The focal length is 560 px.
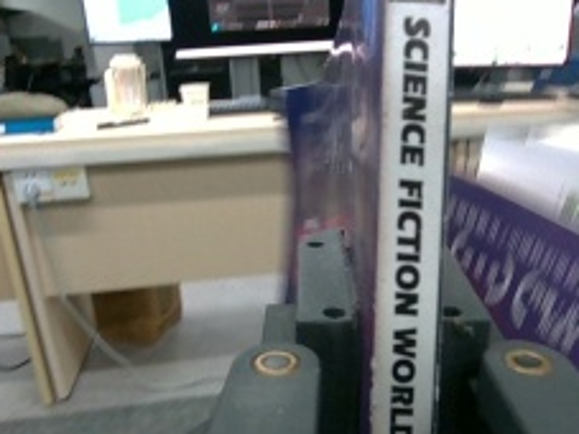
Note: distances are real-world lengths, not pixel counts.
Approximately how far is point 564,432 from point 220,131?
1.369 meters

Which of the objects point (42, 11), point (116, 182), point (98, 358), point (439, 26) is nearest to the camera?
point (439, 26)

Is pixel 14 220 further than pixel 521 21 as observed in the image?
No

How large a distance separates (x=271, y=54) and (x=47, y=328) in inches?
40.62

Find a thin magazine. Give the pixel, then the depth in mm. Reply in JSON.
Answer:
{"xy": [419, 185], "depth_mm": 69}

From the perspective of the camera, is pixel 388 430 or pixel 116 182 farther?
pixel 116 182

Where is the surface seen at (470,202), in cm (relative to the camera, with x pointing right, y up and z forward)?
(6.4, 0.5, 19.3)

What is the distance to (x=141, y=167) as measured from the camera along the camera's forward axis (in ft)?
4.587

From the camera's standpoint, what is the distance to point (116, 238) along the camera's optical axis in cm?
145.9

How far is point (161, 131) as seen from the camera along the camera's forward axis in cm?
139.5

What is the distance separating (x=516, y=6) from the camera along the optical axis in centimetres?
163.8

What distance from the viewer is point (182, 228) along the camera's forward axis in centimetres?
146.5

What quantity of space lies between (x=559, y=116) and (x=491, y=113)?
17.8 cm

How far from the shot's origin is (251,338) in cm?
187.1

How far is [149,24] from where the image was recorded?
12.246 ft

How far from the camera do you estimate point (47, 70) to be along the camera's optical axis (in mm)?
4963

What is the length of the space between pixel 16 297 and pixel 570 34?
175.7 centimetres

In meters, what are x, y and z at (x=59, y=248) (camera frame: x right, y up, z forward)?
(-0.588, -0.083, 1.457)
